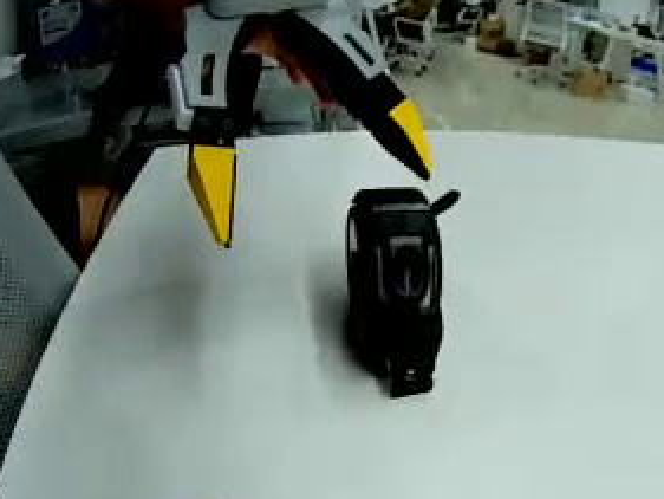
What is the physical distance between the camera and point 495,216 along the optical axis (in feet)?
1.441

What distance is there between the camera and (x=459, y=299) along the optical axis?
333 millimetres

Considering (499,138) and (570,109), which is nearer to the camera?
(499,138)

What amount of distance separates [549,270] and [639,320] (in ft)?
0.269

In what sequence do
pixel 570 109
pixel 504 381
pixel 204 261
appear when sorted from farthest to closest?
1. pixel 570 109
2. pixel 204 261
3. pixel 504 381

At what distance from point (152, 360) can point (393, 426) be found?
0.151 metres

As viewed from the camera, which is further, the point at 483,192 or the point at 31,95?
the point at 31,95

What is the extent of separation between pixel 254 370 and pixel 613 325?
0.788 feet

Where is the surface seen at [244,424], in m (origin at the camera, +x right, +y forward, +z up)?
(-0.047, 0.246, -0.089)

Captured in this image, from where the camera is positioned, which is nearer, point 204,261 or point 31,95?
point 204,261

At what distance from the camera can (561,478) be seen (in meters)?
0.206

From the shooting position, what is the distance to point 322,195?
1.572ft

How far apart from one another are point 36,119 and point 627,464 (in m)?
1.346

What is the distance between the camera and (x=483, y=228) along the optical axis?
1.374 feet

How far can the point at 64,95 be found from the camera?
1.230 meters

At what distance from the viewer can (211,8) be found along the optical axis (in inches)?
9.64

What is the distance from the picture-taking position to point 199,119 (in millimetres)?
240

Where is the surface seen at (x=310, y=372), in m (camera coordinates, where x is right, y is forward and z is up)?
(-0.013, 0.279, -0.070)

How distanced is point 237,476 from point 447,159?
17.23 inches

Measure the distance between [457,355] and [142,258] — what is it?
25.7 cm

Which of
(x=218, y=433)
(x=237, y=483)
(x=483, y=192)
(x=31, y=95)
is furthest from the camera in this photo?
(x=31, y=95)

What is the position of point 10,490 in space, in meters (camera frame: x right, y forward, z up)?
(-0.174, 0.200, -0.119)

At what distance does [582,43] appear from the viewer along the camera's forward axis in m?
4.121
